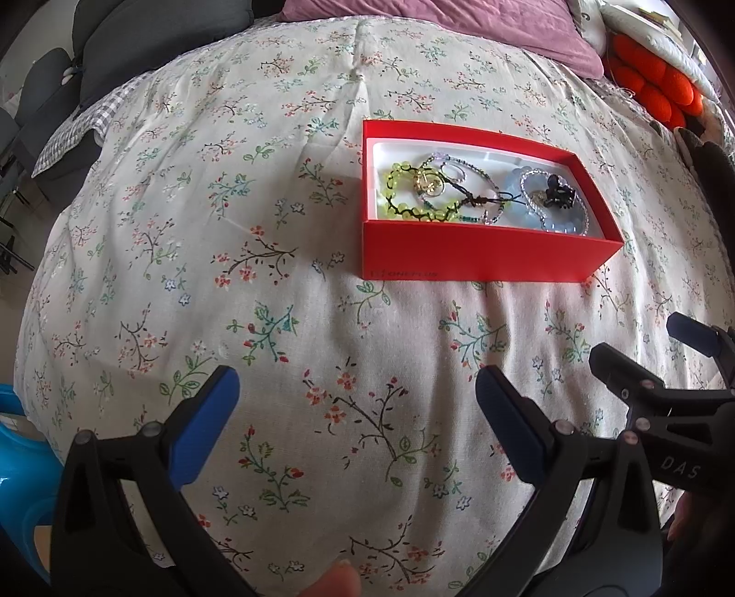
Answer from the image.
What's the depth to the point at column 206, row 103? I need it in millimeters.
Its depth is about 306 mm.
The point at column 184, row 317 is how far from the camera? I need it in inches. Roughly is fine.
Somewhere near 6 in.
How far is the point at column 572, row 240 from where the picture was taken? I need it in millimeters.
That's 127 mm.
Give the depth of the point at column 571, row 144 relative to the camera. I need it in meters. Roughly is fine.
Close to 0.25 m.
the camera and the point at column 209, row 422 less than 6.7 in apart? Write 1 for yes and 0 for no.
1
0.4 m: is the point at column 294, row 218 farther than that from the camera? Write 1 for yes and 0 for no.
0
